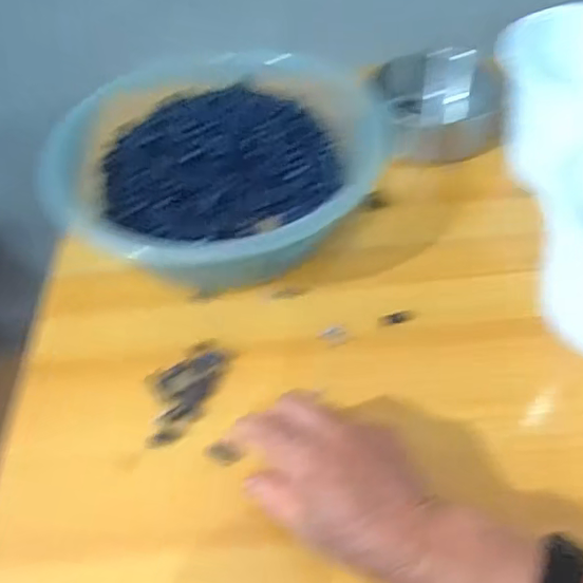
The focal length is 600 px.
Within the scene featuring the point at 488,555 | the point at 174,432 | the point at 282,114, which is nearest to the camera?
the point at 488,555

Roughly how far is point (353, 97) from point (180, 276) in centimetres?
24.4

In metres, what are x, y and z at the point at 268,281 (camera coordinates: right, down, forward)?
(-0.019, -0.008, 0.509)

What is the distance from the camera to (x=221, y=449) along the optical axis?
1.346 ft

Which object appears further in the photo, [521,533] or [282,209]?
[282,209]

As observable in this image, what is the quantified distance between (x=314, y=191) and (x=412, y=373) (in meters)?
0.19

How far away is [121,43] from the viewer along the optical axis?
99.7 centimetres

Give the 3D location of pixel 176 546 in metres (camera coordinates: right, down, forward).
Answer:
(-0.071, 0.158, 0.373)

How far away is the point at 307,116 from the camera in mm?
571

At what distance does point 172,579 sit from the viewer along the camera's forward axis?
0.36 metres

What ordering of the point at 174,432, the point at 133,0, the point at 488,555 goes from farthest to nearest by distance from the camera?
the point at 133,0 > the point at 174,432 > the point at 488,555

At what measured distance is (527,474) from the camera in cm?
38.8

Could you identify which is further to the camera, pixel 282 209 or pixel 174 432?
pixel 282 209

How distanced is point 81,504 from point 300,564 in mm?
144

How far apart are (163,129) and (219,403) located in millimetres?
268

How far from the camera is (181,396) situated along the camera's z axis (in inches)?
17.19

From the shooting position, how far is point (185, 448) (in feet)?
1.35

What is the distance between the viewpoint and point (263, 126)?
1.853 ft

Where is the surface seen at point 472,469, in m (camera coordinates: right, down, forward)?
(0.118, 0.116, 0.391)

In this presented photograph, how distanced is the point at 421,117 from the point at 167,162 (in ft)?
0.89

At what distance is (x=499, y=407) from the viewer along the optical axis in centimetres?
42.1

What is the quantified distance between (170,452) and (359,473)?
0.16 metres

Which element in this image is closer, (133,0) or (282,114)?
(282,114)
